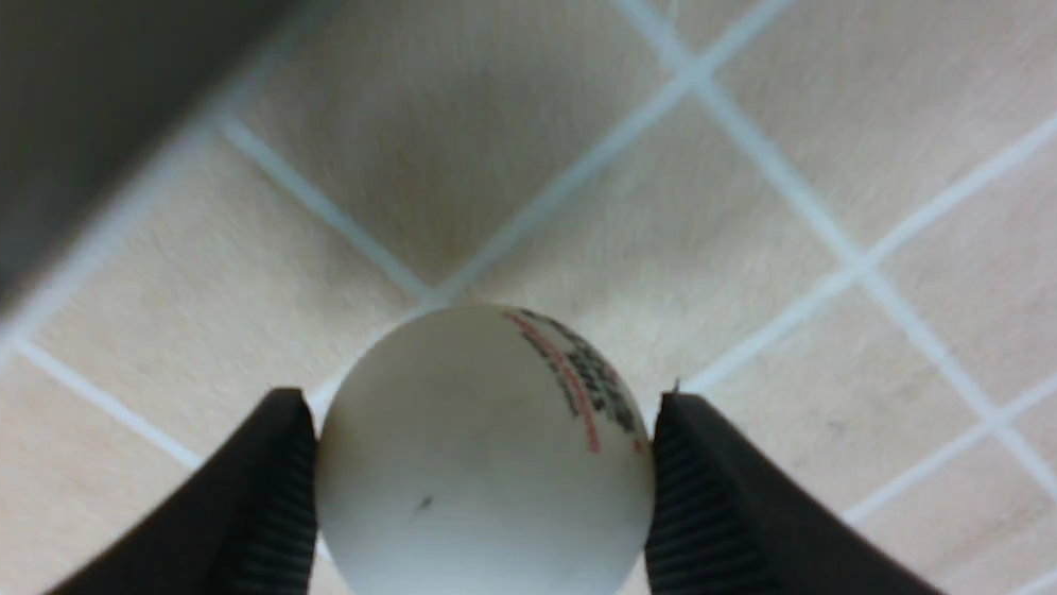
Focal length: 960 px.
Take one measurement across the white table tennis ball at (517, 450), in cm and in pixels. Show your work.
Actual span ≈ 3.7 cm
Opposite edges: (318, 450), (651, 450)
Apparent span = 651 - 318 = 333 px
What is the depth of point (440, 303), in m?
0.138
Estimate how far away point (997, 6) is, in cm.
11.8
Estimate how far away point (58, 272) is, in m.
0.134
